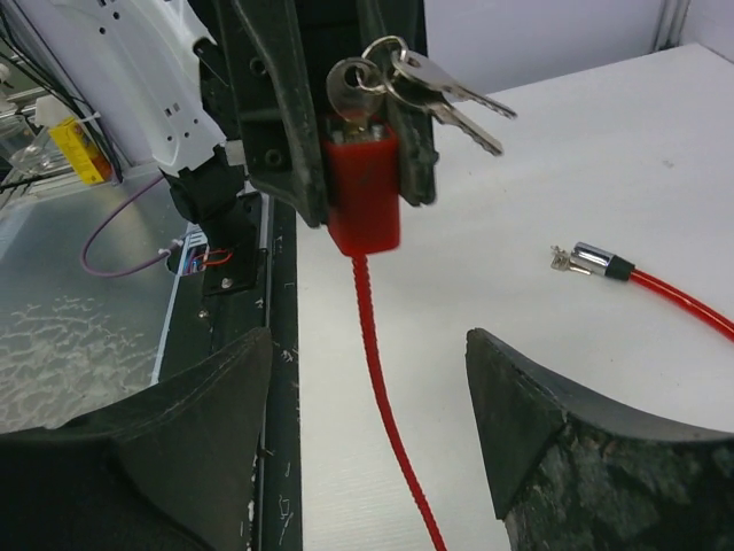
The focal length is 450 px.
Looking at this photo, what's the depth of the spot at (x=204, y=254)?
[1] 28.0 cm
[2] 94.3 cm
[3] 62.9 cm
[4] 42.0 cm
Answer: [3] 62.9 cm
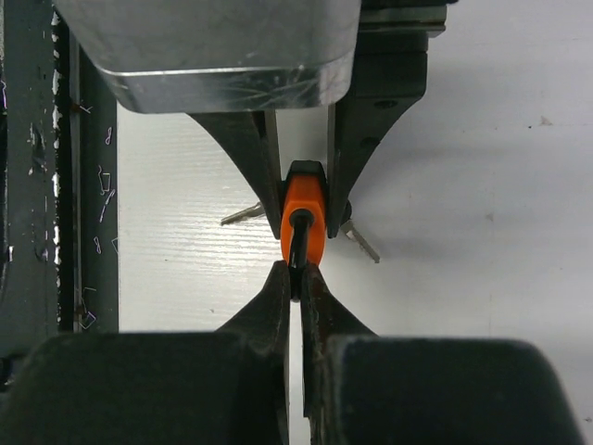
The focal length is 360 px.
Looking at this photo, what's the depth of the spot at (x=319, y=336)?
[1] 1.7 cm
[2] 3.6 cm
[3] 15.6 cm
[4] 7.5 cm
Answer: [4] 7.5 cm
